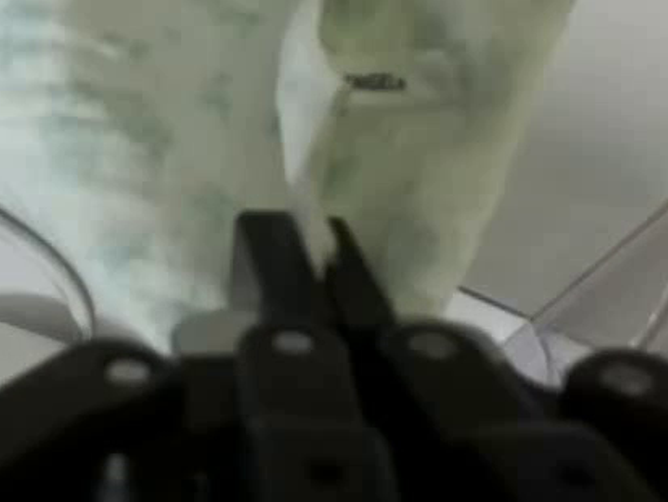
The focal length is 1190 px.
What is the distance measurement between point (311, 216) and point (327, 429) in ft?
0.202

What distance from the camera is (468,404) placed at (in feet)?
0.405

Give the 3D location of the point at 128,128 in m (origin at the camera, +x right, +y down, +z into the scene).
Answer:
(-0.028, -0.017, 0.160)

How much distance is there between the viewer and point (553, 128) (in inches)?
19.29

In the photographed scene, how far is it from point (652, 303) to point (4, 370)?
0.281 metres

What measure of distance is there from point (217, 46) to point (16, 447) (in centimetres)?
8.0

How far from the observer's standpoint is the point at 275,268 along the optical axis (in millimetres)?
152

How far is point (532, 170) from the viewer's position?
0.504 metres

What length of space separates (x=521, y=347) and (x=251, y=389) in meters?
0.467

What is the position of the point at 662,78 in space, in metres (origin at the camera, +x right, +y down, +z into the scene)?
(0.121, -0.066, 0.481)

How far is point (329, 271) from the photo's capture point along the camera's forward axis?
0.154 m

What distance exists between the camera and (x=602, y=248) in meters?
0.542

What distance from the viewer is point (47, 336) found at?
0.522 m

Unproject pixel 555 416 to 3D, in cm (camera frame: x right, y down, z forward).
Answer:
(2.1, 1.6, 12.6)

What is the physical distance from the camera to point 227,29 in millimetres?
169

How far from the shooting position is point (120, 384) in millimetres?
117
